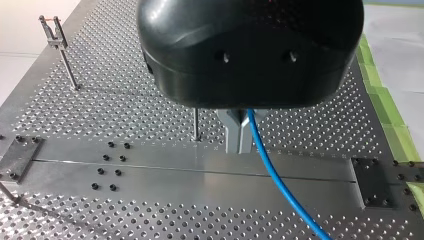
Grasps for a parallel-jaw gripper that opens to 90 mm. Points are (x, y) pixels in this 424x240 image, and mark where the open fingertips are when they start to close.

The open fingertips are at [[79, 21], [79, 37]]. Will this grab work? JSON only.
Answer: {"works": false, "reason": "misses"}

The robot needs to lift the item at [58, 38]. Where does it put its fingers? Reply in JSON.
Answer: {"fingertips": [[43, 36], [62, 27]]}

